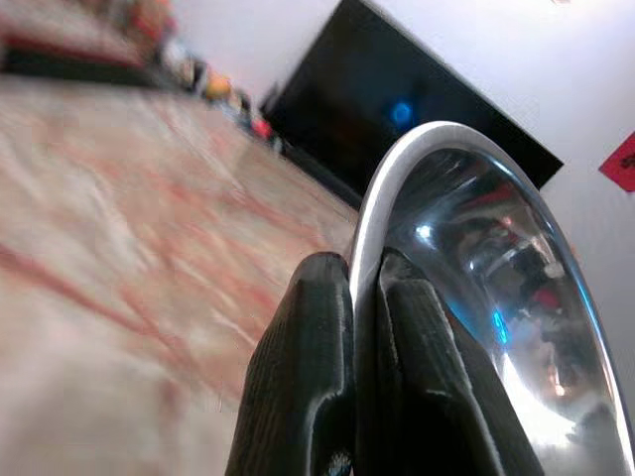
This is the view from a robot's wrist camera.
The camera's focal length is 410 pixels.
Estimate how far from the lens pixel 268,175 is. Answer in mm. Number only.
775
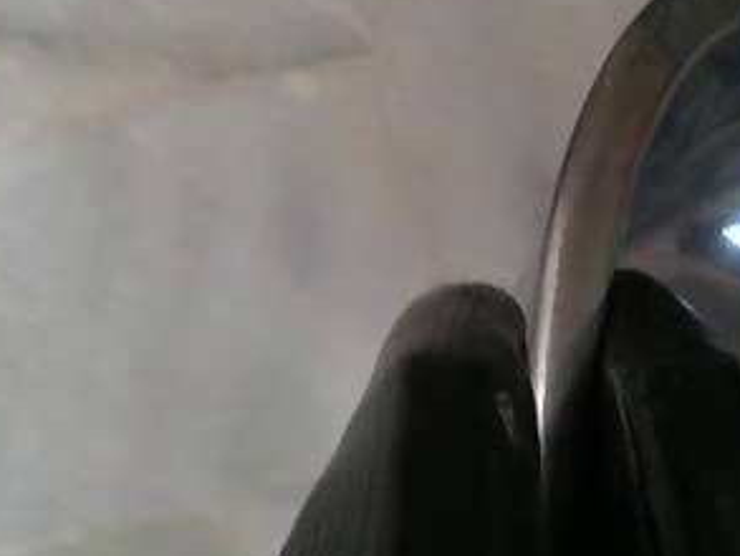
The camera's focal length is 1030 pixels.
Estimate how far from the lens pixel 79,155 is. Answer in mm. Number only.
682
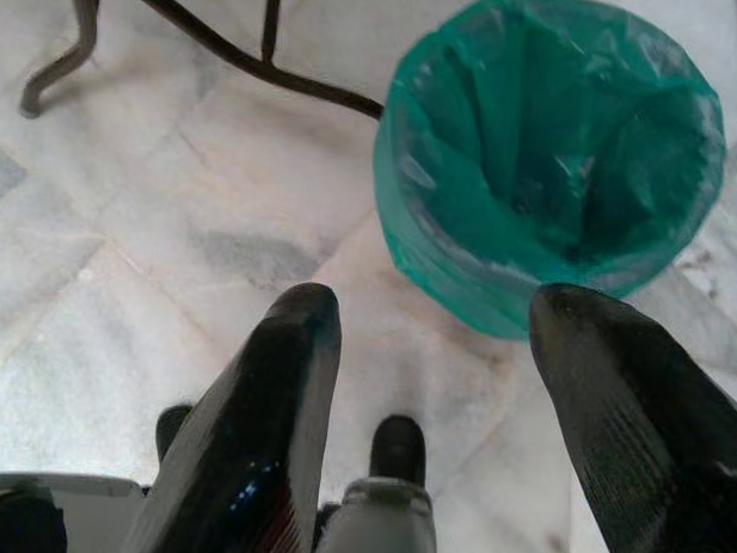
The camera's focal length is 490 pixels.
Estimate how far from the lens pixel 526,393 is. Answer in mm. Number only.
640
